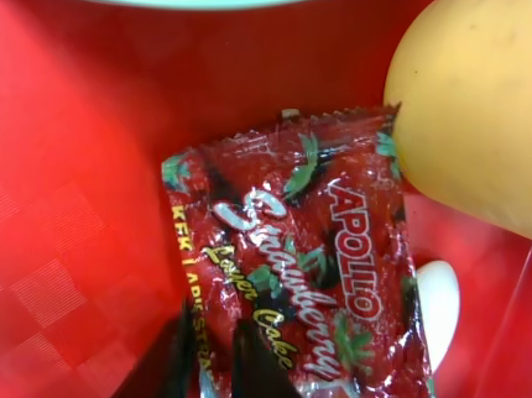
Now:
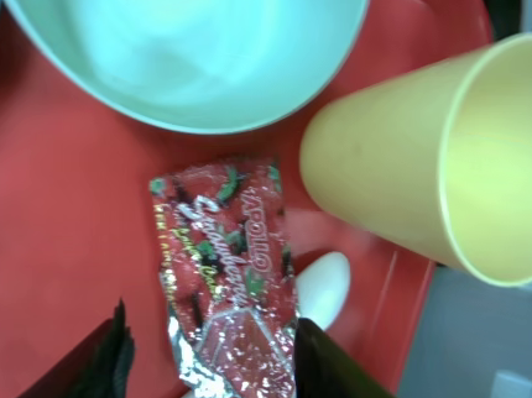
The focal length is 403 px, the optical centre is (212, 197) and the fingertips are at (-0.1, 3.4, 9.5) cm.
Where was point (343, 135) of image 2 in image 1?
[513, 34]
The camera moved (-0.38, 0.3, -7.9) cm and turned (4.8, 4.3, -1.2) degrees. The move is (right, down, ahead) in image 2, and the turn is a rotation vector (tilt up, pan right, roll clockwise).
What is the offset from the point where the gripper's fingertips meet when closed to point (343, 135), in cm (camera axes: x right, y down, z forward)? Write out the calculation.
In image 1: (513, 34)
Lens distortion: small
Without the rotation = (513, 34) rotated by (-4.8, -4.3, 1.2) degrees = (464, 85)
Disparity in x = 464 - 343 = 121 px
Pixels from centre = 464 - 212 = 252 px
Depth = (focal length * move right - pixels from centre * move ahead) / disparity = (403 * (-0.38) - 252 * (-7.9)) / 121 = (-153.14 - (-1990.8)) / 121 = 1837.66 / 121 = 15.2 cm
Right of the camera = (x - centre x) * depth / focal length = (343 - 212) * 15.2 / 403 = 4.9 cm
Down from the camera = (y - centre y) * depth / focal length = (135 - 197) * 15.2 / 403 = -2.3 cm
Offset = (right, down, depth) - fingertips = (4.9, -2.3, 15.2) - (-0.1, 3.4, 9.5) = (5.0, -5.7, 5.7) cm
Between the fingers? no
